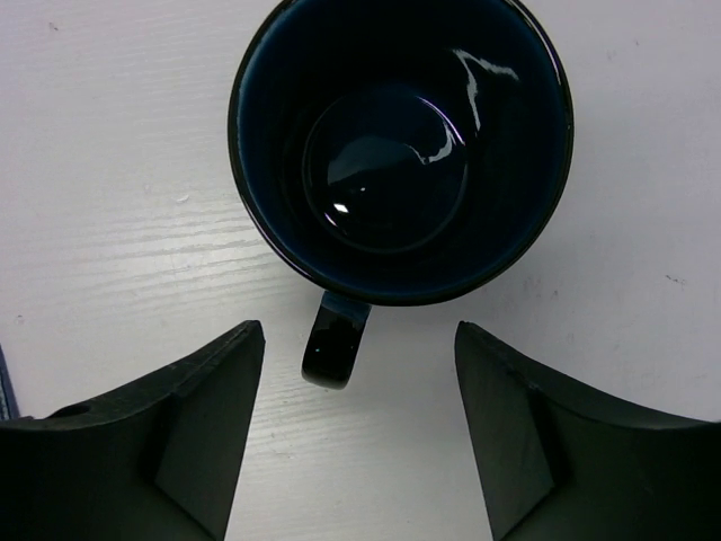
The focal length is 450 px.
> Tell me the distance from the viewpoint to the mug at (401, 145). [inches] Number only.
7.3
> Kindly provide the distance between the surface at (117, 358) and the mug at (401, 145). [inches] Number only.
6.3
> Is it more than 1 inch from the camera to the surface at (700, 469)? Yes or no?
yes
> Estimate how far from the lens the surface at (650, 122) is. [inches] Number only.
7.6
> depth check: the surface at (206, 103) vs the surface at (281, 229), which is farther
surface at (206, 103)
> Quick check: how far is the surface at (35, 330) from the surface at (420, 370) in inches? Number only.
7.0
